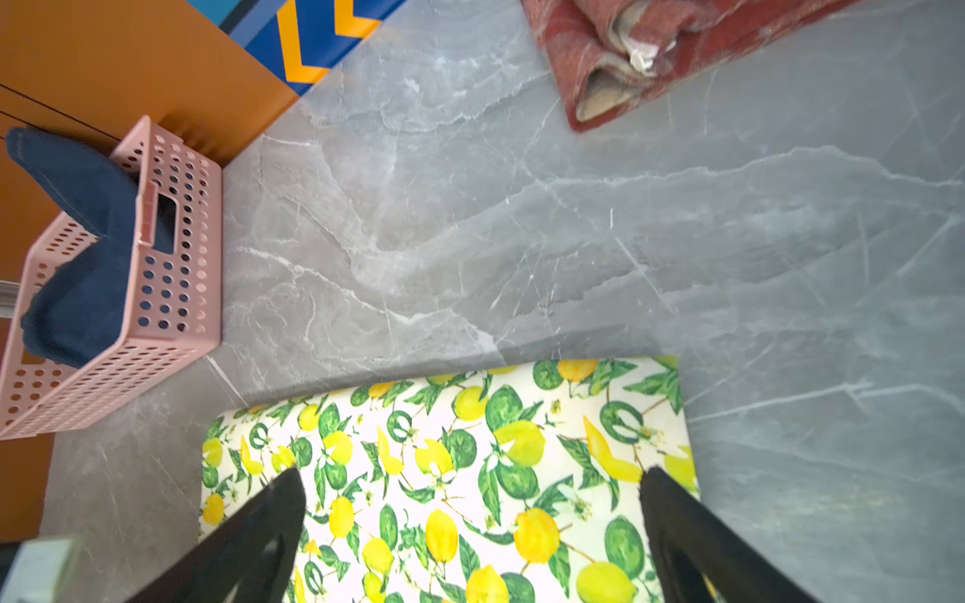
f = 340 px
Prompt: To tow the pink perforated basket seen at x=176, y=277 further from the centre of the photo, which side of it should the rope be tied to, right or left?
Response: left

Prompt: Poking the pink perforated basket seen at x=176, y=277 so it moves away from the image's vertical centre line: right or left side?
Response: right

